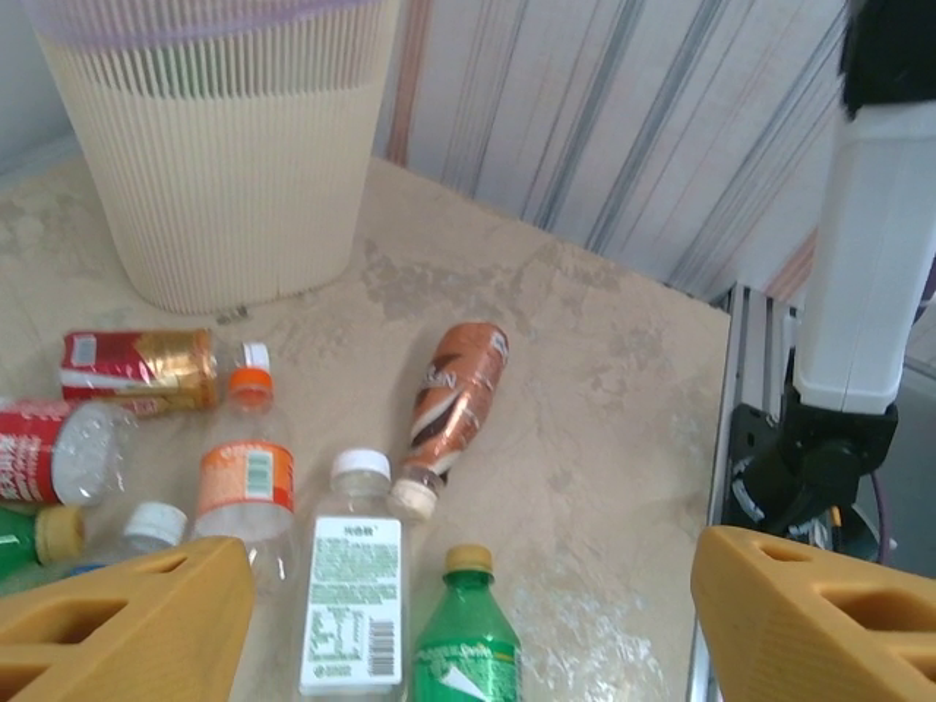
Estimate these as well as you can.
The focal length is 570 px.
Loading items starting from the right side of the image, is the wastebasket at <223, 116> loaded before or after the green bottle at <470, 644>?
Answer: after
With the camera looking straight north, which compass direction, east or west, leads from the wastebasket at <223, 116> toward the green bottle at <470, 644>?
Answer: east
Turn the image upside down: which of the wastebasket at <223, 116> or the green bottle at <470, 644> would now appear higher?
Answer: the green bottle
